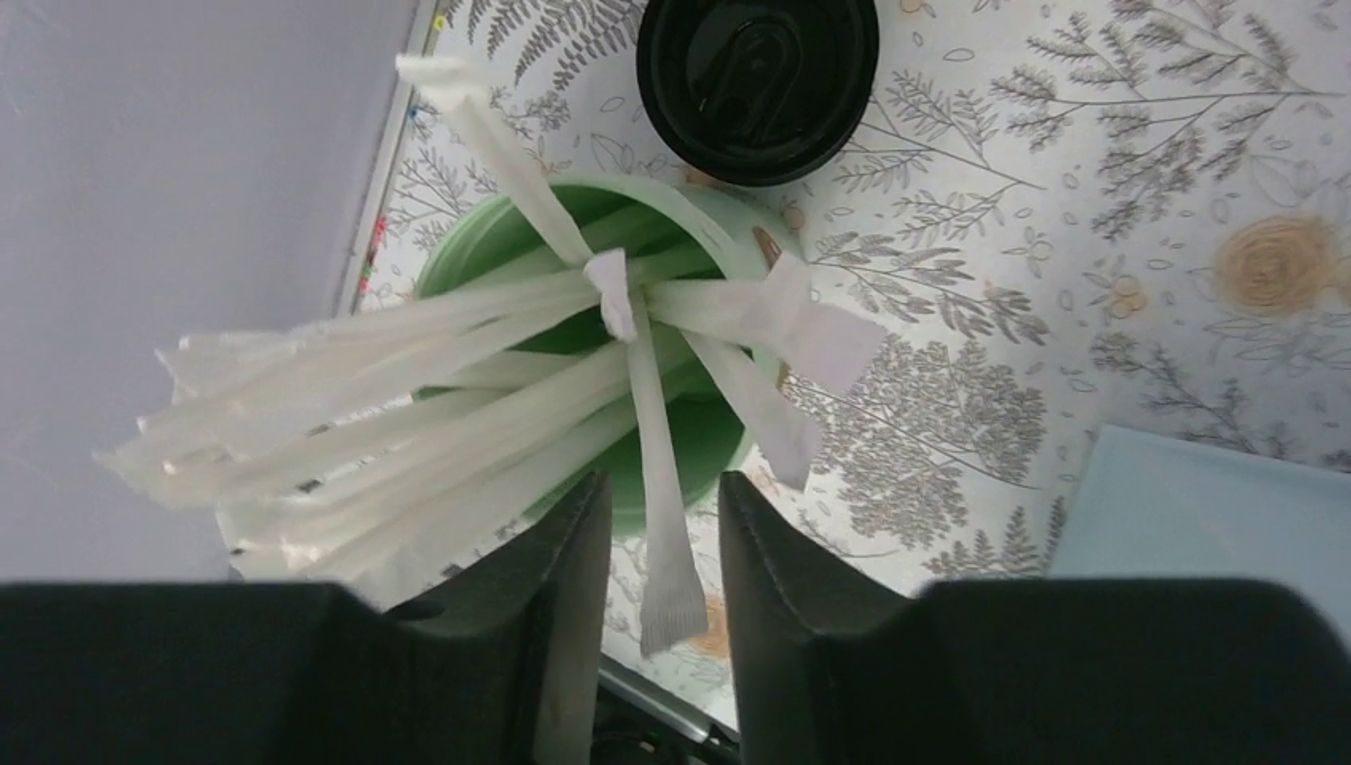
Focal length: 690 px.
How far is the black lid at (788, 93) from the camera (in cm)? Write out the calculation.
Real size ~ 8.5 cm
Opposite edges: (642, 93), (869, 93)
Size in pixels = 869 - 642 = 227 px
Depth = focal length * real size / size in pixels = 690 * 8.5 / 227 = 25.8 cm
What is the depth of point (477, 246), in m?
0.20
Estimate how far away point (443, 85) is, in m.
0.12
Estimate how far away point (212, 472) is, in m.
0.14
